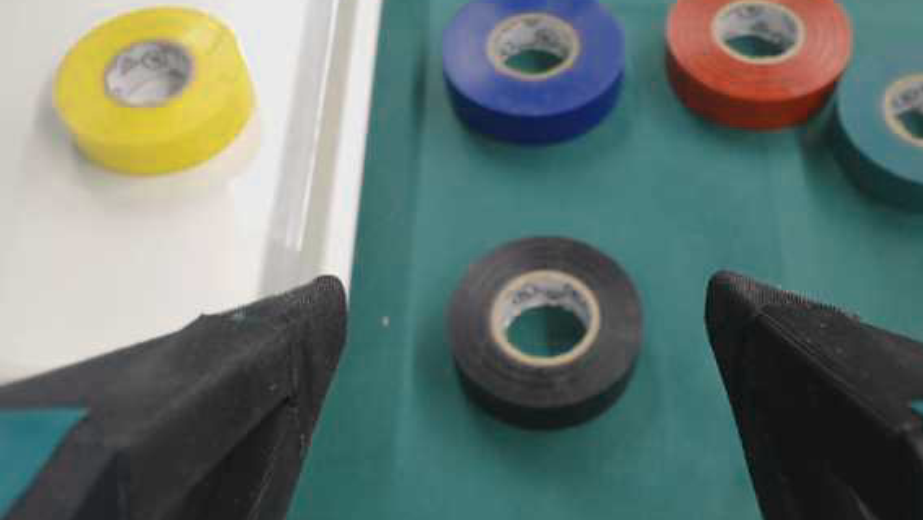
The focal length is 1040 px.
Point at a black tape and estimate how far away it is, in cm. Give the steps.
Location: (562, 393)
Edge pixels: (450, 333), (640, 333)
Apparent size = 640 - 450 = 190 px
Physical size ≈ 6.4 cm
Depth = focal length * physical size / apparent size = 1040 * 6.4 / 190 = 35.0 cm
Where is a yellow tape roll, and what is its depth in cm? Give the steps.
Location: (153, 92)
Edge pixels: (67, 125), (242, 57)
Apparent size = sqrt((242 - 67)^2 + (125 - 57)^2) = 188 px
Physical size ≈ 7.1 cm
Depth = focal length * physical size / apparent size = 1040 * 7.1 / 188 = 39.3 cm
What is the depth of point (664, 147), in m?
0.412
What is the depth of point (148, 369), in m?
0.113
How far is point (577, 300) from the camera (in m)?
0.364
